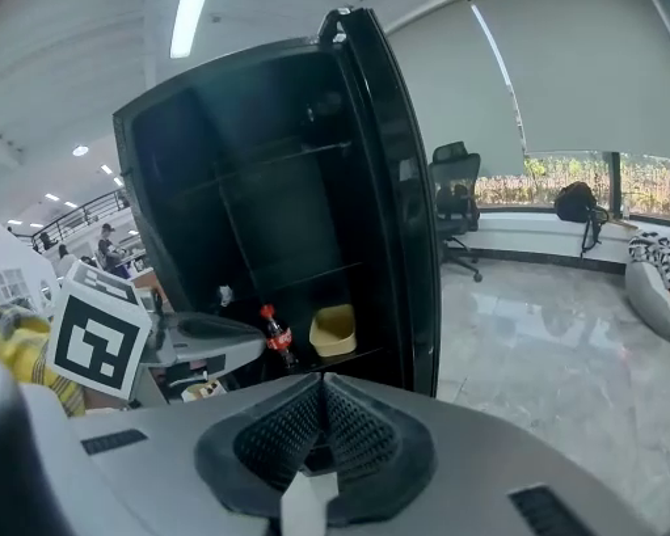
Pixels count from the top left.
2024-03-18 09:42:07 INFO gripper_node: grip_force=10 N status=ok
Q: Is the point at (x=396, y=188) more than 50cm from where the picture was taken? Yes or no?
A: no
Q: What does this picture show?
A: A gripper's view of an open dark cabinet holding a bottle and a yellow container, in a bright indoor space with windows and an office chair.
Q: is the red-capped cola bottle at (x=278, y=334) more distant from the lens than the yellow container at (x=333, y=332)
Yes or no?
A: no
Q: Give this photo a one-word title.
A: Cabinet
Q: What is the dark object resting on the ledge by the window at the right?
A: It is a black backpack.
Q: Between the point at (x=155, y=181) and the point at (x=396, y=188), what's the distance?
A: About 34.1cm, straight-line.
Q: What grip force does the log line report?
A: The log line reports a grip force of 10 N.
Q: Find the distance between the point at (x=175, y=258) and the camera.
A: Roughly 24.5cm from the viewpoint.
